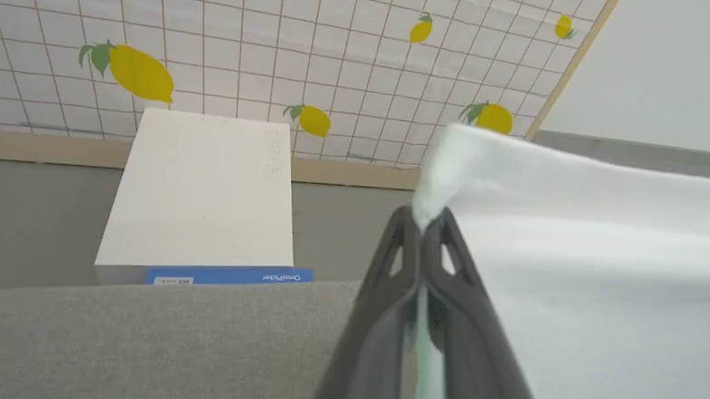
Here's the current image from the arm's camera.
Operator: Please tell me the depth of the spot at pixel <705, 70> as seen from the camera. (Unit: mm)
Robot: 1017
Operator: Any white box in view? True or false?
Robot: true
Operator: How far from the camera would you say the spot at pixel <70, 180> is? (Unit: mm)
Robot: 782
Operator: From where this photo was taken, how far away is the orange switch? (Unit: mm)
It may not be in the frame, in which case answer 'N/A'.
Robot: N/A
